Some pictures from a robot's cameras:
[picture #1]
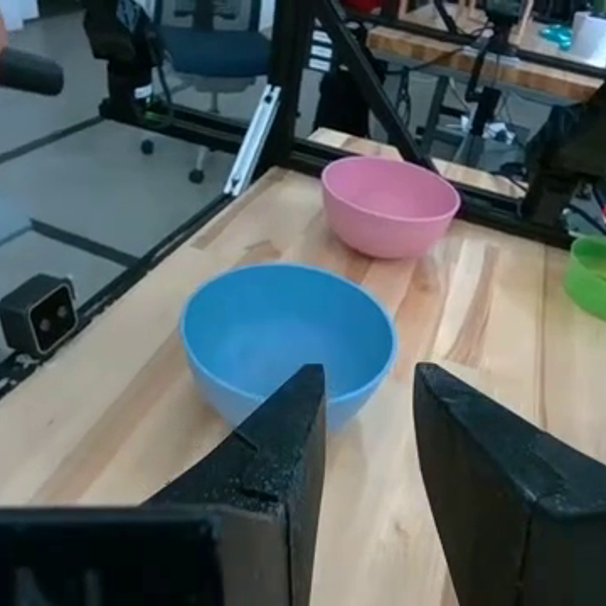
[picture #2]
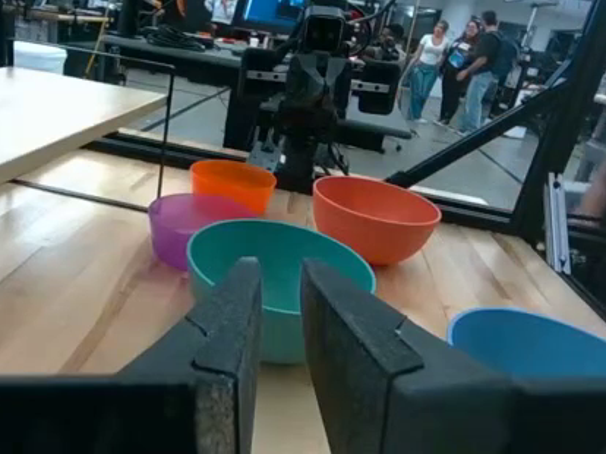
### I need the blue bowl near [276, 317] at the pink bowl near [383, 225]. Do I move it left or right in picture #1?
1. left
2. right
2.

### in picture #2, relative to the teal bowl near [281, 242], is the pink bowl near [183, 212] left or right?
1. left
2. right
1.

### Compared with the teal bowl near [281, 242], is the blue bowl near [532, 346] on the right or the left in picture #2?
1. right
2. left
1.

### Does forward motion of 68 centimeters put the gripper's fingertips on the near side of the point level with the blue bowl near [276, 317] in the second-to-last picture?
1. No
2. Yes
1.

